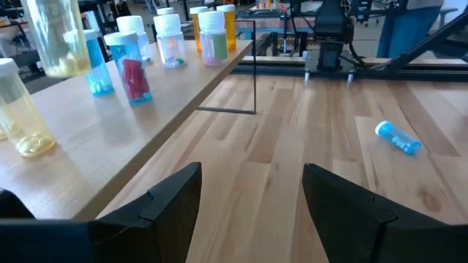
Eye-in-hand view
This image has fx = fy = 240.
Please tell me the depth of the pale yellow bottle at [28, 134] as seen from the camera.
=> 162 mm.
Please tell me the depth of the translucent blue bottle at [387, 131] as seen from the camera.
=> 383 mm.
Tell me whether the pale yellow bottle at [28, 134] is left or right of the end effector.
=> Left.
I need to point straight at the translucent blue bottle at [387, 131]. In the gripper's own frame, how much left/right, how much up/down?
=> 237 mm right and 72 mm down.
